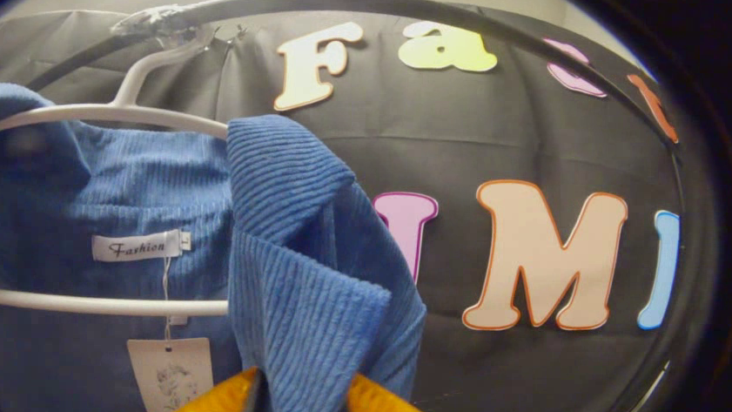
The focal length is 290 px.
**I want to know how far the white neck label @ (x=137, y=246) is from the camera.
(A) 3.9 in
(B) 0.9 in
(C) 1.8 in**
A

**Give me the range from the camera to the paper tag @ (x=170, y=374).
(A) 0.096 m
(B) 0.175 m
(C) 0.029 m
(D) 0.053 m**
A

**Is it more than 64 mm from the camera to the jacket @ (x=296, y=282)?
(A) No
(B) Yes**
B

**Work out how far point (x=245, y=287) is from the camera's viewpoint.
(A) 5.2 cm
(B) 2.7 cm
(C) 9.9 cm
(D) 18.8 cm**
C

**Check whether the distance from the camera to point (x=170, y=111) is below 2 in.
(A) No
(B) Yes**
A

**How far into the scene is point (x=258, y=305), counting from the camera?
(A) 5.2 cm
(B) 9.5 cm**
B

